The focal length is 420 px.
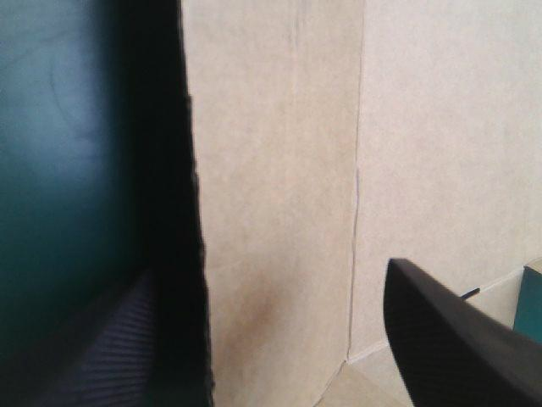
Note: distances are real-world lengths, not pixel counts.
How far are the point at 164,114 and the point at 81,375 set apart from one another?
7.6 cm

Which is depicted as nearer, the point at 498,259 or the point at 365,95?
the point at 365,95

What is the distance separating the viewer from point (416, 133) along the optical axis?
8.05 inches

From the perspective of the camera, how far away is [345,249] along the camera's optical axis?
0.619 feet

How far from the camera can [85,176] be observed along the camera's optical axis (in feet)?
0.391

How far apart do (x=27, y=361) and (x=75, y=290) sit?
0.052 meters

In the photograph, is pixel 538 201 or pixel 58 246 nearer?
pixel 58 246

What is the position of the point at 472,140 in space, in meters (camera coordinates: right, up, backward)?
(0.114, 0.024, -0.236)

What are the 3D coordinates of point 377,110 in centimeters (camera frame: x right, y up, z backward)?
(4.8, 3.2, -18.5)

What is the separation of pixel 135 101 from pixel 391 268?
8.6 cm

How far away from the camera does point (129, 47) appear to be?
0.119 meters

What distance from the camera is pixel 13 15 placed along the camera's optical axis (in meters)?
0.104

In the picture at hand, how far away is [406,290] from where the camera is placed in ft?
0.335

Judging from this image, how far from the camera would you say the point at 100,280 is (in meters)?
0.126

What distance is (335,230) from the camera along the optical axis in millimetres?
179

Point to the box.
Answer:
(279, 127)

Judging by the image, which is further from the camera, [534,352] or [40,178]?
[40,178]

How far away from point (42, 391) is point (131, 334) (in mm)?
35
